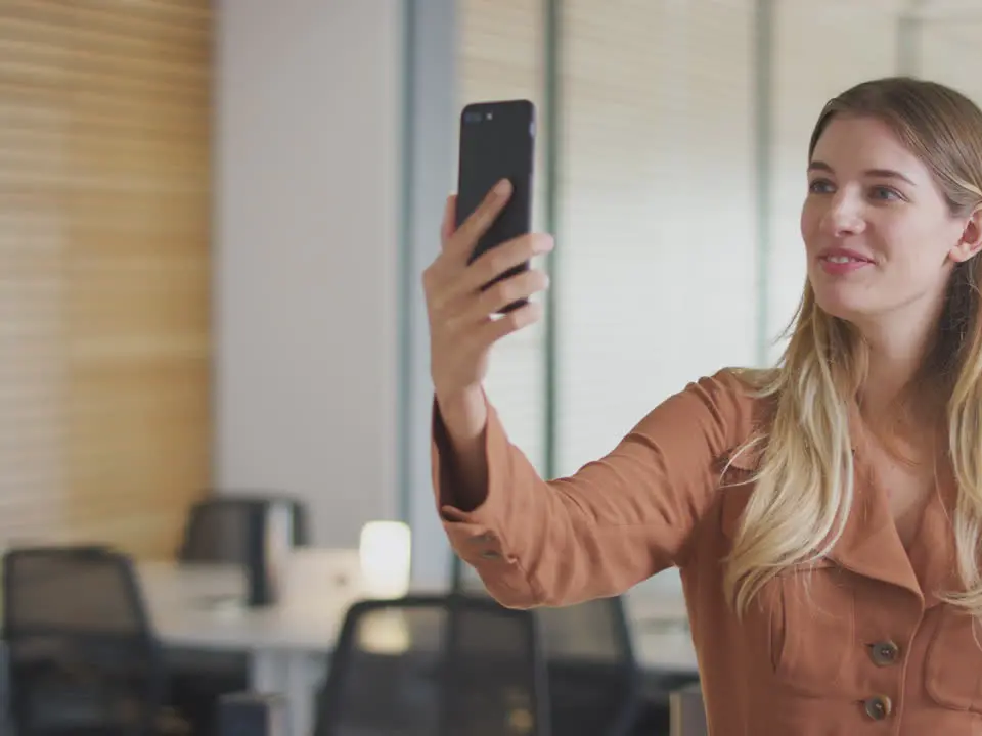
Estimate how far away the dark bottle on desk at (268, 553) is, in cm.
476.6
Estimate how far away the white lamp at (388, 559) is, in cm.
480.5
